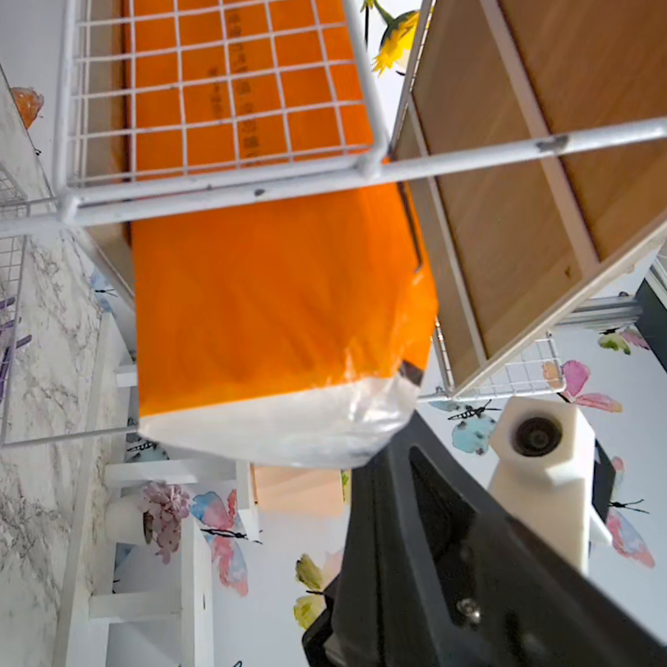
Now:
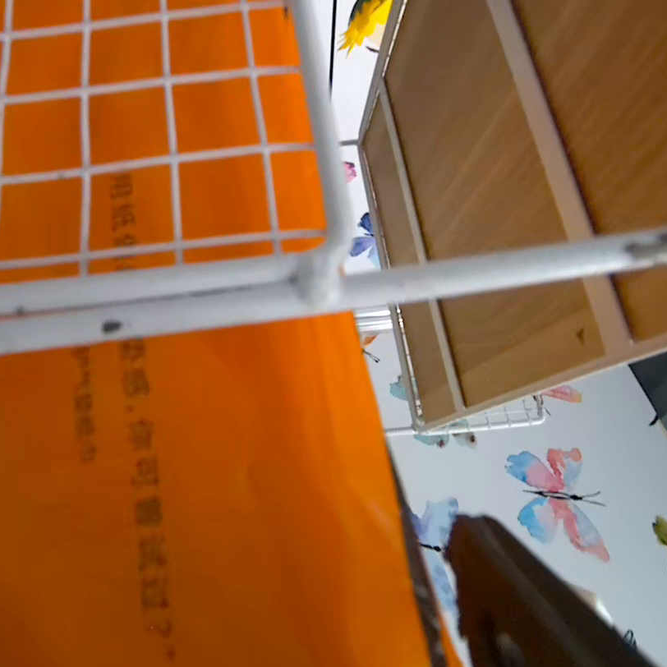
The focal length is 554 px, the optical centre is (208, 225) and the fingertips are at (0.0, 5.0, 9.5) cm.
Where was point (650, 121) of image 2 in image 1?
[601, 101]
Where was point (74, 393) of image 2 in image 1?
[233, 242]
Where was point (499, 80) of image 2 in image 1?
[499, 84]
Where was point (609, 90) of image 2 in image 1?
[574, 83]
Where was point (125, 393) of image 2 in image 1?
[256, 247]
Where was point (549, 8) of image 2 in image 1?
[532, 26]
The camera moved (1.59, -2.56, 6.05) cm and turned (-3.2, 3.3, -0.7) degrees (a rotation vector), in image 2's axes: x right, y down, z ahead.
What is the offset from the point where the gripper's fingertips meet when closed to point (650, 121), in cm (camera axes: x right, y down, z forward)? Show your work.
Same point in image 1: (601, 101)
Lens distortion: small
Corrected for the turn = (601, 101) rotated by (3.2, -3.3, 0.7) degrees = (561, 78)
Disparity in x = 561 − 650 = -89 px
Pixels from centre = 561 − 208 = 353 px
Depth = (focal length × move right − pixels from centre × move ahead) ÷ disparity = (554 × 1.59 − 353 × 6.05) ÷ (-89) = (880.86 − 2135.65) ÷ (-89) = -1254.79 ÷ (-89) = 14.1 cm
Right of the camera ≈ 11.2 cm
Down from the camera ≈ -2.5 cm
Offset = (right, down, depth) − fingertips = (11.2, -2.5, 14.1) − (0.0, 5.0, 9.5) = (11.2, -7.5, 4.6) cm
Between the fingers? no
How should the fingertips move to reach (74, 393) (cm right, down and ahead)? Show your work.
Same point in image 1: (233, 242)
Lens distortion: small
Corrected for the turn = (233, 242) rotated by (3.2, -3.3, 0.7) degrees = (201, 211)
Disparity in y = 211 − 393 = -182 px
Pixels from centre = 211 − 225 = -14 px
Depth = (focal length × move down − pixels from centre × move ahead) ÷ disparity = (554 × (-2.56) − (-14) × 6.05) ÷ (-182) = (-1418.24 − (-84.7)) ÷ (-182) = -1333.54 ÷ (-182) = 7.3 cm
Right of the camera = (x − centre x) × depth ÷ focal length = (74 − 208) × 7.3 ÷ 554 = -1.8 cm
Down from the camera = (y − centre y) × depth ÷ focal length = (393 − 225) × 7.3 ÷ 554 = 2.2 cm
Offset = (right, down, depth) − fingertips = (-1.8, 2.2, 7.3) − (0.0, 5.0, 9.5) = (-1.8, -2.8, -2.2) cm
Between the fingers? no
